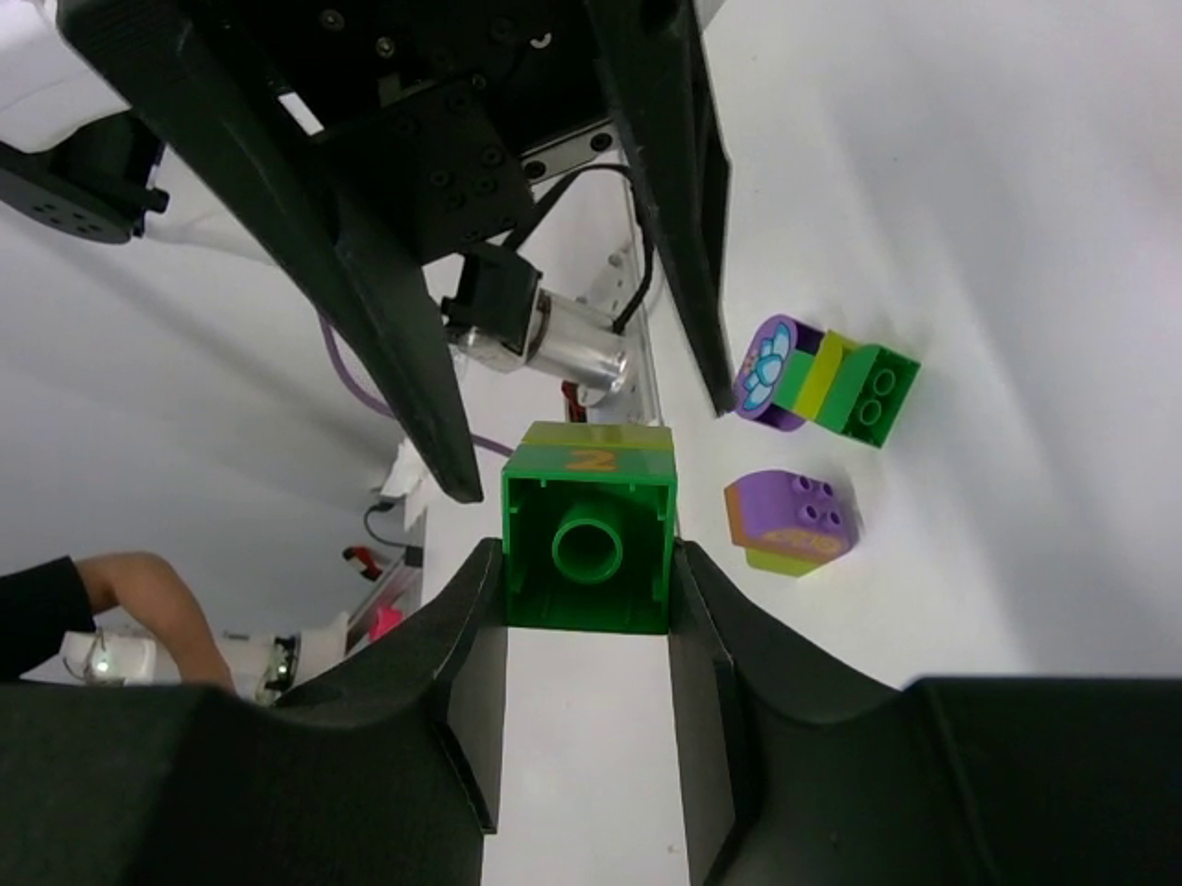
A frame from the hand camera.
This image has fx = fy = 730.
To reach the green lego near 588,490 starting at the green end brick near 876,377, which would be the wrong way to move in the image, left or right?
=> Right.
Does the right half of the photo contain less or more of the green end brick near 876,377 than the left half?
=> More.
